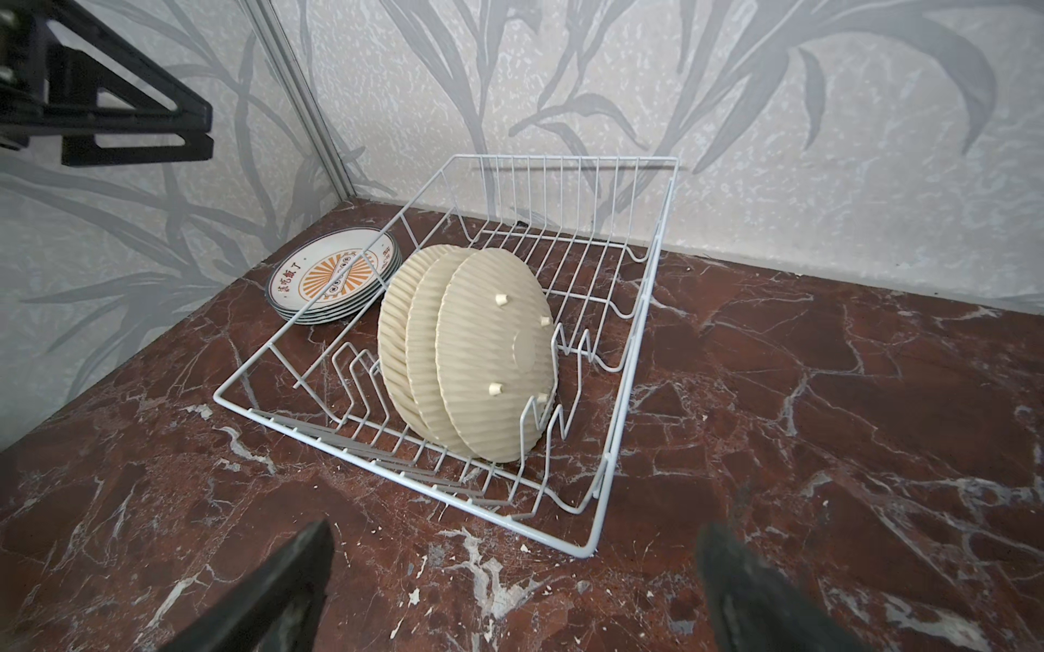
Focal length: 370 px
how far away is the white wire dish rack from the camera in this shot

Close to 61.9 cm.

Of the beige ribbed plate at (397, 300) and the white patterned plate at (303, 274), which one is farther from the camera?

That would be the white patterned plate.

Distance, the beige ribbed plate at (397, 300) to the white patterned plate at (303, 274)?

About 38.3 cm, straight-line.

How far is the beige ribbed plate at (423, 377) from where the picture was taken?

The camera is 27.8 cm from the beige ribbed plate at (423, 377).

